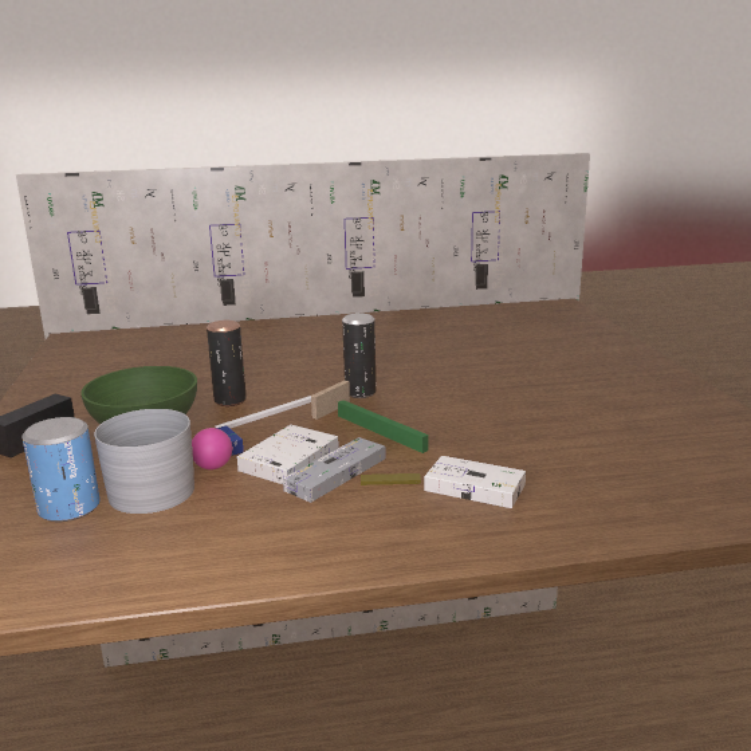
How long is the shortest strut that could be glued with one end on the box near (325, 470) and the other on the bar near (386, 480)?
around 0.008 meters
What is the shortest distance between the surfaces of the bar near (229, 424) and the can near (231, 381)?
around 0.058 meters
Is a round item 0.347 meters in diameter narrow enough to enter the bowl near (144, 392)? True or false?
false
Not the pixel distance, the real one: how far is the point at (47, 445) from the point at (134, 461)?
around 0.099 meters
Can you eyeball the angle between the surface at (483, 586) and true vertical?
around 0 deg
